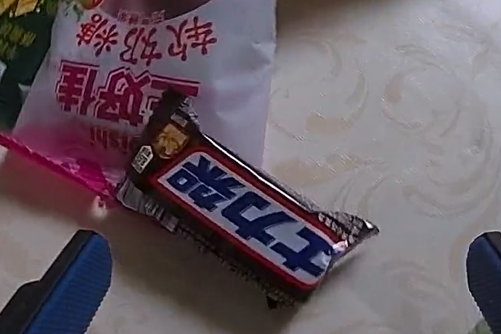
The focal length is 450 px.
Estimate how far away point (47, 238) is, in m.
0.139
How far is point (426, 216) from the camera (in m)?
0.144
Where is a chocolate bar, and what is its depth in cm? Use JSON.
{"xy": [186, 181], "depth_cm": 12.4}
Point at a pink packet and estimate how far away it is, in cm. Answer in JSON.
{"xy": [162, 4], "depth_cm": 14.8}
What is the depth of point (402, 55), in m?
0.170
